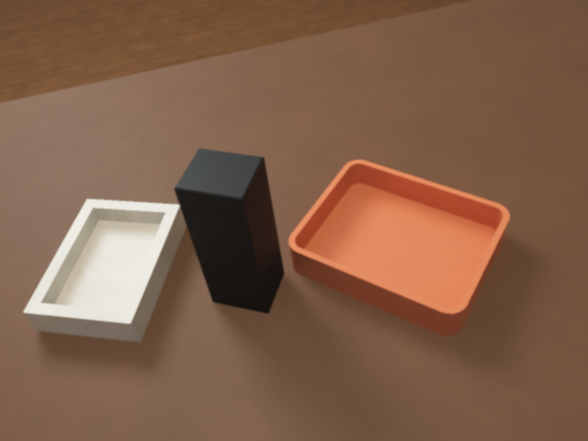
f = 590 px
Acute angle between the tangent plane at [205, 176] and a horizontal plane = 0 deg
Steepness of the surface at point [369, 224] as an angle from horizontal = 0 deg
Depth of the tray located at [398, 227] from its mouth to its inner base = 0.021 m
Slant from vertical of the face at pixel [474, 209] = 0 deg
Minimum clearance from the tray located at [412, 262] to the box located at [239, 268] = 0.007 m
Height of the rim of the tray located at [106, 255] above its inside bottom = 0.014 m
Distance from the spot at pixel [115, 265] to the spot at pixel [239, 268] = 0.114 m
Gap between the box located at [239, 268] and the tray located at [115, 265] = 0.040 m
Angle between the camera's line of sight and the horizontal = 47 deg
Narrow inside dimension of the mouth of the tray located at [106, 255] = 0.059 m
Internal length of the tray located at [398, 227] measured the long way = 0.118 m
